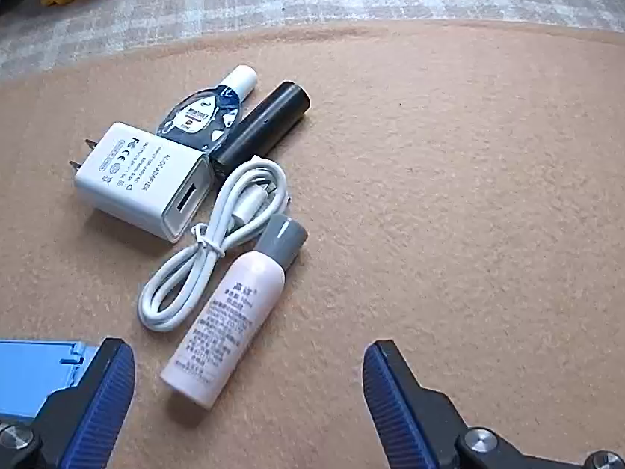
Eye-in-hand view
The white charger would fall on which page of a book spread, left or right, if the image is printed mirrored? Right.
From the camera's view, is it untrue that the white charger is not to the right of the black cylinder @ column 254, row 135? No.
